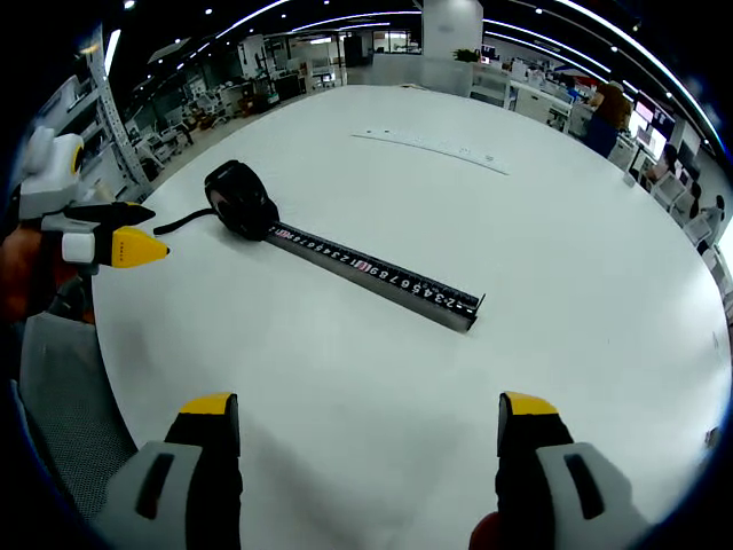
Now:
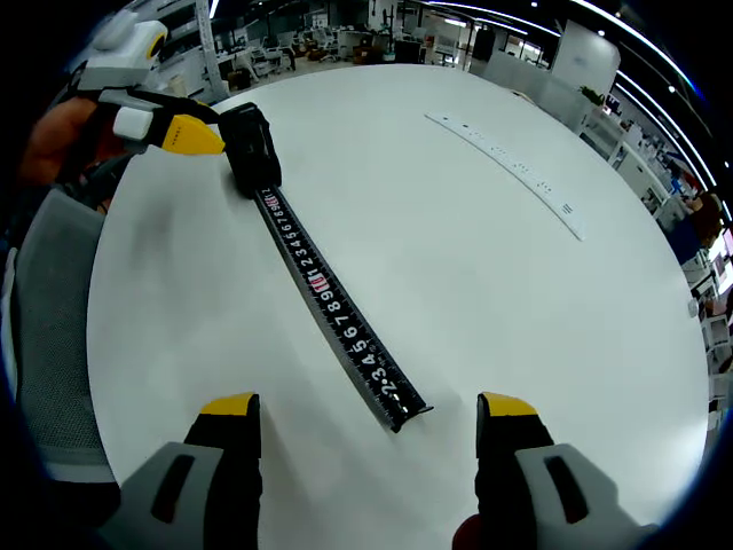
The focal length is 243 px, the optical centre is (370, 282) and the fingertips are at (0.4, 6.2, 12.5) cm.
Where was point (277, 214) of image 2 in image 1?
[296, 240]
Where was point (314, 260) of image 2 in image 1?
[349, 255]
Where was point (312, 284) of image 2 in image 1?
[359, 268]
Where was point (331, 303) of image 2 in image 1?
[380, 273]
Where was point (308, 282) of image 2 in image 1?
[356, 268]
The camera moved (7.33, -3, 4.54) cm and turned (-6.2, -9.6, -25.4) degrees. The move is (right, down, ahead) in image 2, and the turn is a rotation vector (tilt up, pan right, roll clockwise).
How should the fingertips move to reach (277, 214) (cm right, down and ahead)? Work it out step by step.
In image 1: (296, 240)
Lens distortion: small
Corrected for the turn = (296, 240) rotated by (6.2, 9.6, 25.4) degrees = (367, 196)
Disparity in x = 367 − 277 = 90 px
Pixels from centre = 367 − 370 = -3 px
Depth = (focal length × move right − pixels from centre × move ahead) / disparity = (243 × 7.33 − (-3) × 4.54) / 90 = (1781.19 − (-13.62)) / 90 = 1794.81 / 90 = 19.9 cm
Right of the camera ≈ -8.3 cm
Down from the camera ≈ -6.0 cm
From the fingertips = (right, down, depth) − fingertips = (-8.3, -6.0, 19.9) − (0.4, 6.2, 12.5) = (-8.7, -12.2, 7.4) cm
Between the fingers? no
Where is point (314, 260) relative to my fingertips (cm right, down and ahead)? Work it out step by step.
In image 1: (349, 255)
Lens distortion: small
Corrected for the turn = (349, 255) rotated by (6.2, 9.6, 25.4) degrees = (408, 231)
Disparity in x = 408 − 314 = 94 px
Pixels from centre = 408 − 370 = 38 px
Depth = (focal length × move right − pixels from centre × move ahead) / disparity = (243 × 7.33 − 38 × 4.54) / 94 = (1781.19 − 172.52) / 94 = 1608.67 / 94 = 17.1 cm
Right of the camera = (x − centre x) × depth / focal length = (314 − 370) × 17.1 / 243 = -3.9 cm
Down from the camera = (y − centre y) × depth / focal length = (260 − 282) × 17.1 / 243 = -1.5 cm
From the fingertips = (right, down, depth) − fingertips = (-3.9, -1.5, 17.1) − (0.4, 6.2, 12.5) = (-4.3, -7.7, 4.6) cm
Between the fingers? no
